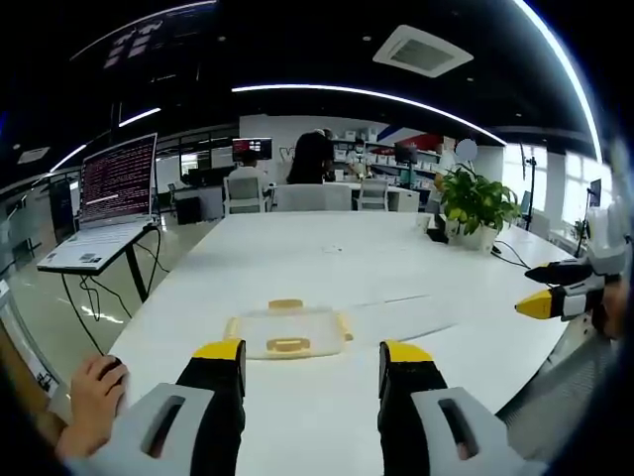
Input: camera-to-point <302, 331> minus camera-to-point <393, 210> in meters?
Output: -2.95 meters.
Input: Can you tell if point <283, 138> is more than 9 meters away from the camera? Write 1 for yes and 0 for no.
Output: 0
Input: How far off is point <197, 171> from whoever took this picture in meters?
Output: 4.27 meters.
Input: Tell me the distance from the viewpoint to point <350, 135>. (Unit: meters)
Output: 5.16 meters.
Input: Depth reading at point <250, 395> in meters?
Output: 0.21 meters.
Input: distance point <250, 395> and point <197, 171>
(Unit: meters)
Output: 5.26 meters.
